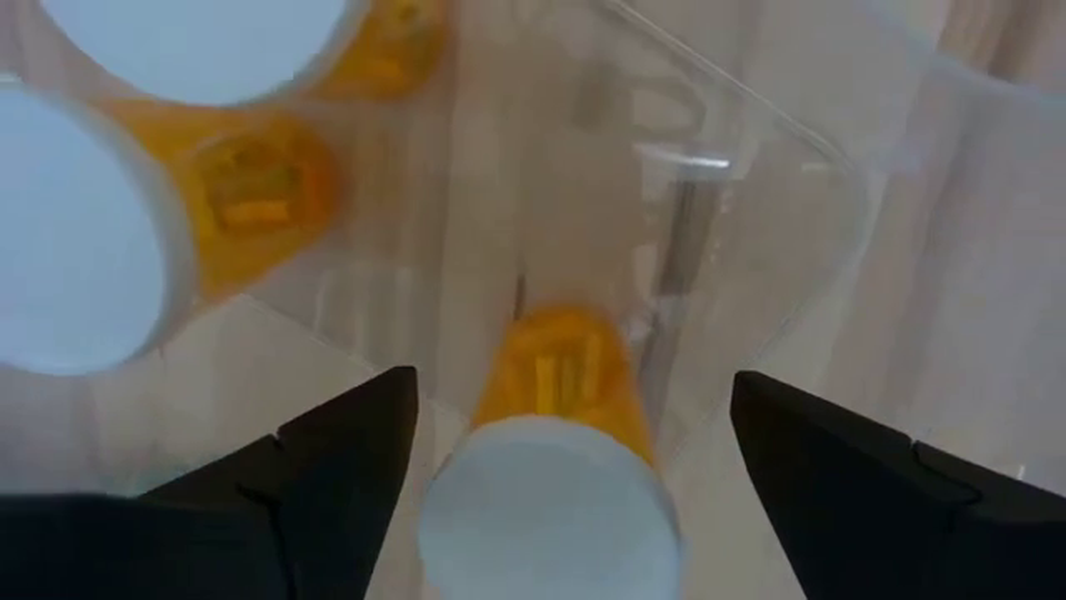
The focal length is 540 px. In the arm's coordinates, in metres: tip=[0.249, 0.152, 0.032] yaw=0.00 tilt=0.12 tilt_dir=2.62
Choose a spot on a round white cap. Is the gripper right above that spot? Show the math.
Round white cap: pixel (550, 475)
Going straight down, the gripper lands at: (587, 399)
Error right in the image ~ -0.005 m
Error up in the image ~ 0.000 m
Image right, in the arm's axes = (cos(yaw), sin(yaw)) = (cos(0.00), sin(0.00)) = (1.000, 0.000)
Image up, in the arm's axes = (-sin(yaw), cos(yaw)) = (0.000, 1.000)
Move = error right * image right + error up * image up = -0.005 * (1.000, 0.000) + 0.000 * (0.000, 1.000) = (-0.005, 0.000) m
New position = tip + move = (0.249, 0.152) + (-0.005, 0.000) = (0.244, 0.152) m
Length of the move = sqrt((-0.005)**2 + 0.000**2) = 0.005 m
Lined up (within 0.02 m)? 0.005 < 0.02, so yes
